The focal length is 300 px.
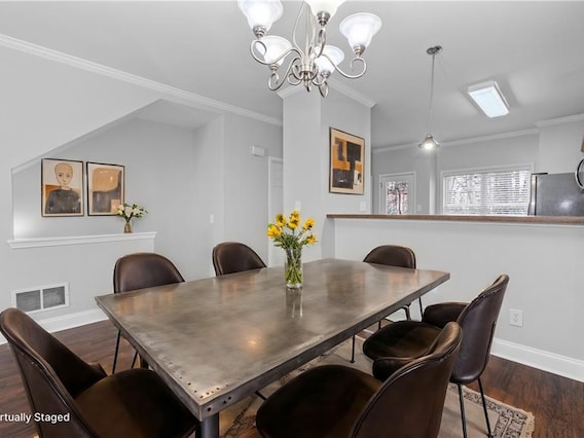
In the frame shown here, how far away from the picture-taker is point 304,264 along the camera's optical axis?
89.6 inches

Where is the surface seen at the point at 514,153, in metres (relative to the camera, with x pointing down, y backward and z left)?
(-1.17, -5.17, -3.99)

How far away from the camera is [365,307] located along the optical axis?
128 centimetres

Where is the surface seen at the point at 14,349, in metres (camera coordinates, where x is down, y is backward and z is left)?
(0.33, -0.79, 0.70)

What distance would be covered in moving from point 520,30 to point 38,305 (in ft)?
16.0

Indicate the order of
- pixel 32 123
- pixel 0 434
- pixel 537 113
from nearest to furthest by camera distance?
1. pixel 0 434
2. pixel 32 123
3. pixel 537 113

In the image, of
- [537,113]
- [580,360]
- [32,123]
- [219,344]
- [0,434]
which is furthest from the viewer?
[537,113]

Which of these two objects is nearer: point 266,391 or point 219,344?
point 219,344

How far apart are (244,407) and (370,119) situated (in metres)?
3.98

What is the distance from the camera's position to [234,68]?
307 cm

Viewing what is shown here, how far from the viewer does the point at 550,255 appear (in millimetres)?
2090

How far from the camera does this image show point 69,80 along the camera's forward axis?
9.66 ft

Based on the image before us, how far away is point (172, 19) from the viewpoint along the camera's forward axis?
90.8 inches

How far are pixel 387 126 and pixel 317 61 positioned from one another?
3.47m

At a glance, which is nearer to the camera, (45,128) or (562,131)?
(45,128)

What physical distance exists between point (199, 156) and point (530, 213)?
179 inches

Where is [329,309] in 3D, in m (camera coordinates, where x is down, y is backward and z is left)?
(0.39, -1.27, -0.16)

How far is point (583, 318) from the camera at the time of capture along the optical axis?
6.52ft

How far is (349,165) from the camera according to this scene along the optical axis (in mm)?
3645

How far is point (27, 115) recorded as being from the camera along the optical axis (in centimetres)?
276

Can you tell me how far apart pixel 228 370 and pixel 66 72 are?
3414 millimetres

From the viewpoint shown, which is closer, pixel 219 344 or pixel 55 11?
pixel 219 344

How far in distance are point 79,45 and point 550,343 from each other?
4.54 meters
